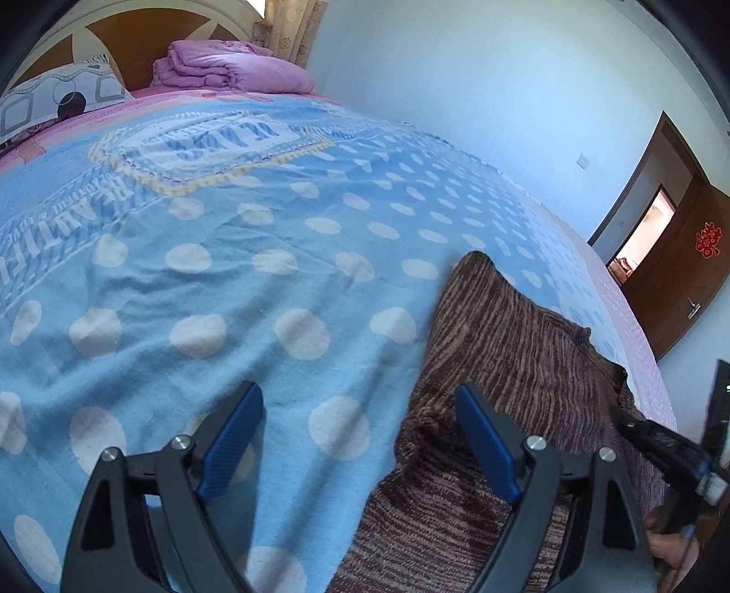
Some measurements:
Determine whether pixel x=534, y=311 or pixel x=375, y=332 is closer to the camera.
(a) pixel x=534, y=311
(b) pixel x=375, y=332
b
Is the gap between the camera and pixel x=214, y=306 smaller than 30 cm?
(a) No
(b) Yes
b
Is the gap between the camera and pixel x=523, y=381 smaller than 20 cm?
(a) Yes
(b) No
a
Which is farther out, pixel x=314, y=278 or pixel x=279, y=541?
(a) pixel x=279, y=541
(b) pixel x=314, y=278
b
What's the camera's distance to pixel x=538, y=367?
(a) 16.7 cm
(b) 23.5 cm
a
